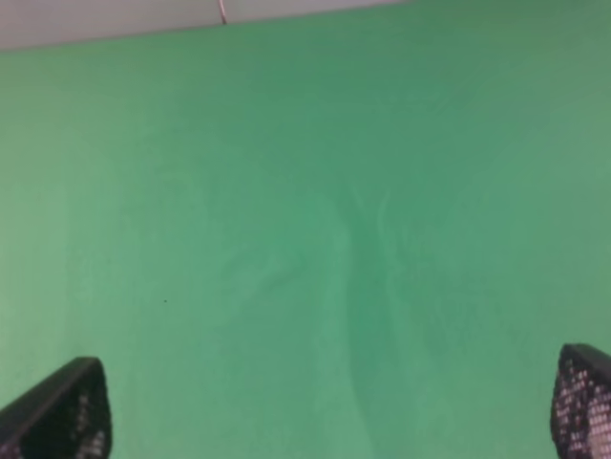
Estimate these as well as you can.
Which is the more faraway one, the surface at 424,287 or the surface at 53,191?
The surface at 53,191.
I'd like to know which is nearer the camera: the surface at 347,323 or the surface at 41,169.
The surface at 347,323.
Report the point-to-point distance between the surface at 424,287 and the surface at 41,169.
348 millimeters.
